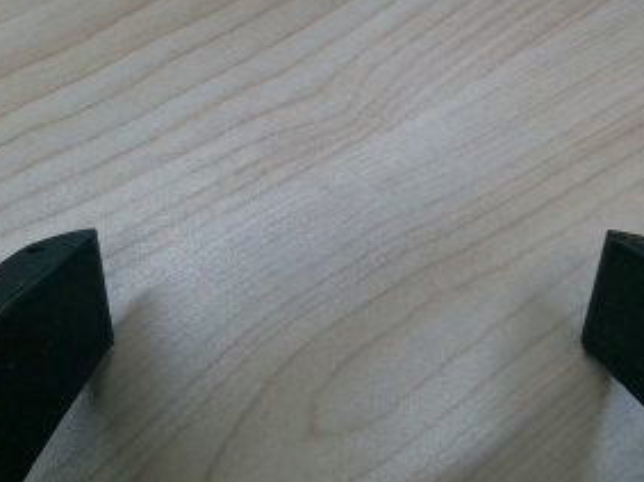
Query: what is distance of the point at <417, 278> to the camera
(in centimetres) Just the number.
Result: 10.1
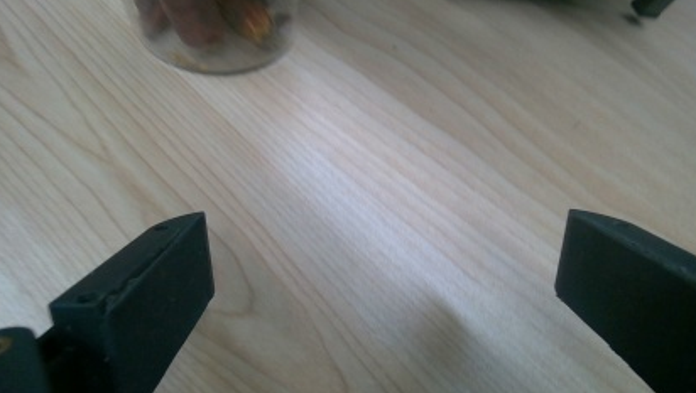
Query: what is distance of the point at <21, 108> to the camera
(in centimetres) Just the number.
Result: 11.7
